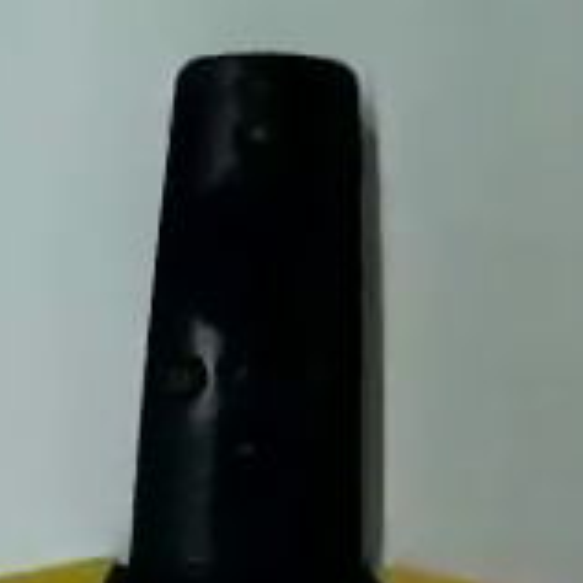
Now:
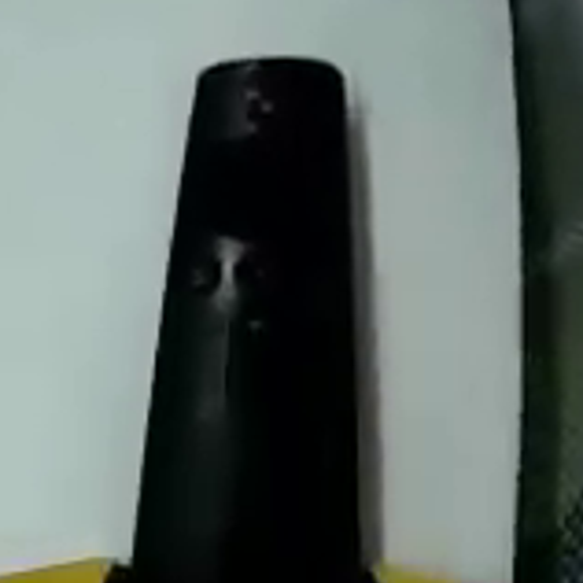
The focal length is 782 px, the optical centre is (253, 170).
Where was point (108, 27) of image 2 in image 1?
[491, 19]
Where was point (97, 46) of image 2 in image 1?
[493, 48]
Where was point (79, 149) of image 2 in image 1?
[557, 206]
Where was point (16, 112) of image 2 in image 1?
[451, 161]
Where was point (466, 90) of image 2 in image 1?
out of view
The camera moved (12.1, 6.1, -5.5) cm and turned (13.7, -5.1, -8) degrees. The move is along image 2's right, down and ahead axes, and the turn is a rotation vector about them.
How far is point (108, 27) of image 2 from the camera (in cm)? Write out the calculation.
In image 1: (491, 19)
Lens distortion: too large to triangulate
Depth by eye: about 23.6 cm
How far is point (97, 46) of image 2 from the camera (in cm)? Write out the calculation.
In image 1: (493, 48)
Lens distortion: too large to triangulate
Depth by eye: about 23.1 cm
